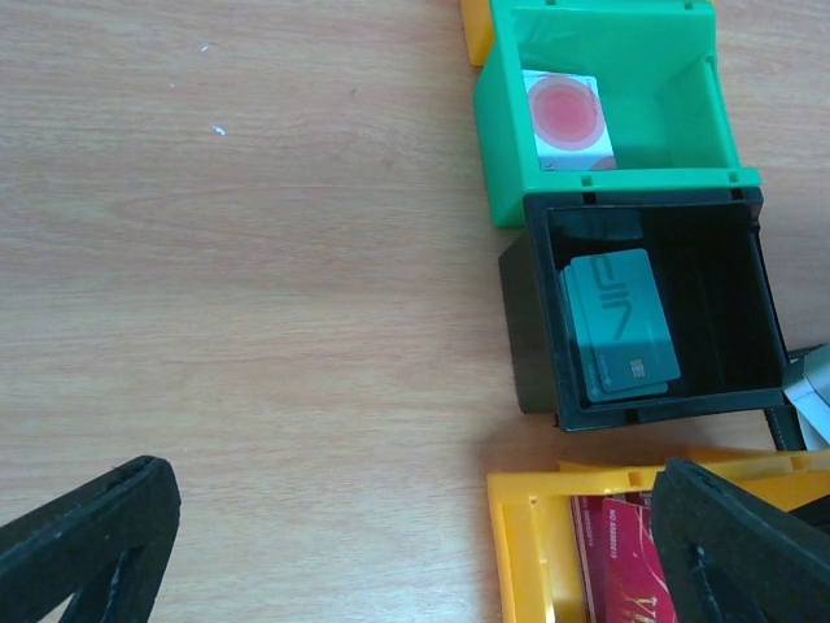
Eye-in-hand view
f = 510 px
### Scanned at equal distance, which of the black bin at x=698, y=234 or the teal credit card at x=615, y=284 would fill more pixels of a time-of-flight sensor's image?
the black bin

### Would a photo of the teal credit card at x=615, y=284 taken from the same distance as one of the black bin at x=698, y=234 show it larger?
no

